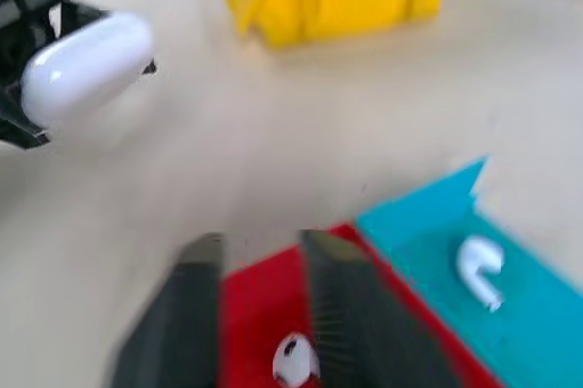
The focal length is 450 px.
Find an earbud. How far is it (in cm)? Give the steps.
Location: (479, 256)
Opposite edges: (479, 300), (481, 236)
Size in the image = sqrt((481 - 479)^2 + (300 - 236)^2) = 64 px
Real size: about 2.9 cm
Distance from the camera = focal length * real size / size in the image = 450 * 2.9 / 64 = 20.4 cm
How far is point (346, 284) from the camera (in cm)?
7.2
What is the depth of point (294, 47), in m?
0.397
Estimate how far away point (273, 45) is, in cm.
39.4
